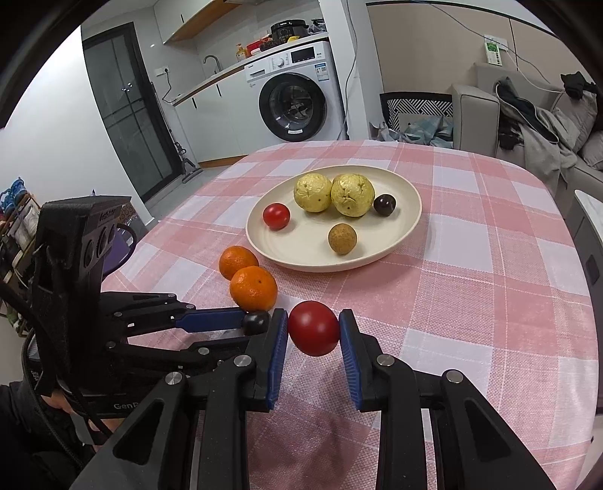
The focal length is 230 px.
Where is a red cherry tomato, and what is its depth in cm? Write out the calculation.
Position in the image: (312, 325)
Endpoints: (296, 305), (331, 351)
Apparent size = √((331 − 296)² + (351 − 305)²) = 58 px
Real size ≈ 3.0 cm
Depth = focal length × real size ÷ apparent size = 230 × 3.0 ÷ 58 = 11.9 cm
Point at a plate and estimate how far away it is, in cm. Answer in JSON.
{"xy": [298, 247], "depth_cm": 24.1}
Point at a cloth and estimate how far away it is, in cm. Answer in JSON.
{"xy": [484, 291], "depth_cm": 15.6}
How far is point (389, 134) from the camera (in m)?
1.202
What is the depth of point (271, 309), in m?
0.195
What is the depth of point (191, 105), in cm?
156.9
